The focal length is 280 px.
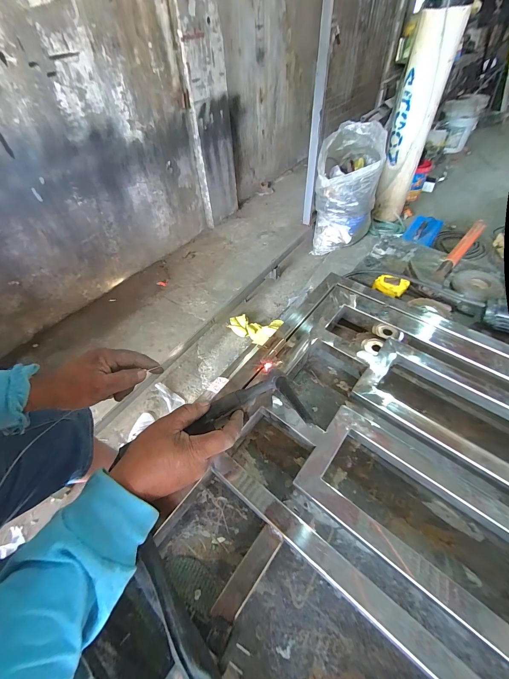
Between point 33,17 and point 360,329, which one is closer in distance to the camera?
point 360,329

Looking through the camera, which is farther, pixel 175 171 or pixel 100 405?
pixel 175 171

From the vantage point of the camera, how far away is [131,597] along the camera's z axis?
12.70 inches

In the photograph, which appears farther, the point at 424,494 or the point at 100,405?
the point at 100,405

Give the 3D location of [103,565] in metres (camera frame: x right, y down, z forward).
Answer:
(-0.132, 0.198, 0.245)

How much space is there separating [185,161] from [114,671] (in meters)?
2.06

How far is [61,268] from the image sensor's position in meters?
1.40

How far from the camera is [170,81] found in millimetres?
1448

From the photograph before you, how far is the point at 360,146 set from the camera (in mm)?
1482

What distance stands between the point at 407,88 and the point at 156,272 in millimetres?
1690

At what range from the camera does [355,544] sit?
13.42 inches

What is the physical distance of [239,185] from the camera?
2.25 meters

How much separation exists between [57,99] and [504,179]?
243.4cm

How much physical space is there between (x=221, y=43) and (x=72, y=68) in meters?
0.80

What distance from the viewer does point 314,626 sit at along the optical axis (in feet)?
0.99

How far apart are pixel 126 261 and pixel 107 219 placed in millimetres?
256

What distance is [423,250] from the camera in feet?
2.15

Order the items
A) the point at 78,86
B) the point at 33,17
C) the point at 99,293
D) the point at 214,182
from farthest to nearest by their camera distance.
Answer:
1. the point at 214,182
2. the point at 99,293
3. the point at 78,86
4. the point at 33,17

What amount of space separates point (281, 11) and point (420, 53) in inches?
42.28

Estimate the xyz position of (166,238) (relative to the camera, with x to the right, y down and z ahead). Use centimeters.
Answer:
(-58.1, -66.8, 185.3)

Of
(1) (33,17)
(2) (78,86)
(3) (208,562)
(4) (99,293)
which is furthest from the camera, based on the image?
(4) (99,293)

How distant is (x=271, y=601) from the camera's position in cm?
31.5

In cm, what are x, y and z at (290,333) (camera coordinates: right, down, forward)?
(6.1, -1.1, 47.9)
